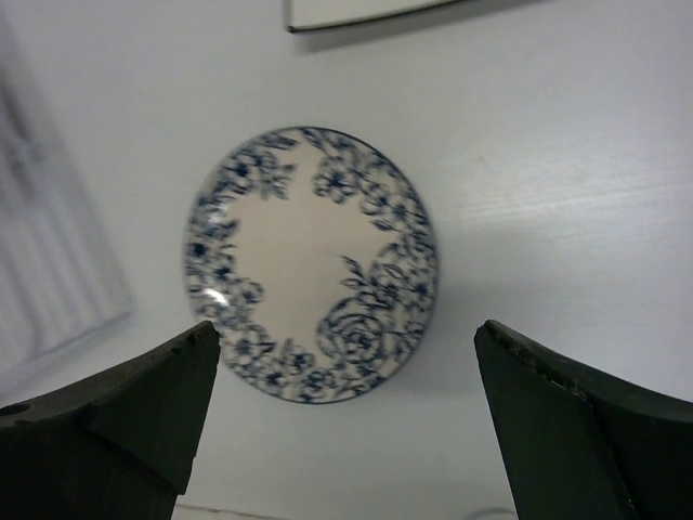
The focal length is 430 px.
**Question:** What's the camera's distance to the spot at 128,492 in cm? Return JSON.
**Answer:** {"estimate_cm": 9}

**Question:** Estimate depth: the spot at 252,356. [cm] Return JSON.
**Answer:** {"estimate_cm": 36}

**Question:** Where in the image do you see the blue-flowered plate, and how far from the camera (in cm)? Return JSON.
**Answer:** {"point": [314, 265], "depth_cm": 34}

